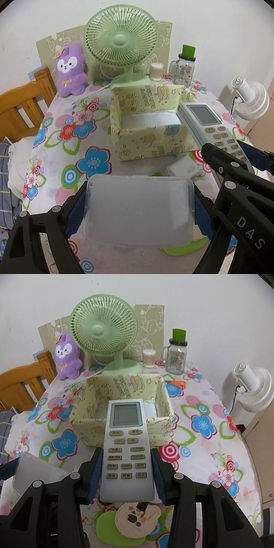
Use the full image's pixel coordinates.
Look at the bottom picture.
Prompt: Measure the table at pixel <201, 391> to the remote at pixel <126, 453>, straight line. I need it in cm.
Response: approx. 41.4 centimeters

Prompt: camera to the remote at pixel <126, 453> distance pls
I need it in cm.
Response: approx. 10.9 centimeters

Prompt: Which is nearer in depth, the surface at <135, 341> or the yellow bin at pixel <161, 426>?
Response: the yellow bin at pixel <161, 426>

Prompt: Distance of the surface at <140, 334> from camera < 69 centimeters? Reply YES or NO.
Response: YES

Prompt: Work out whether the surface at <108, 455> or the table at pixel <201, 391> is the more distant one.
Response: the table at pixel <201, 391>

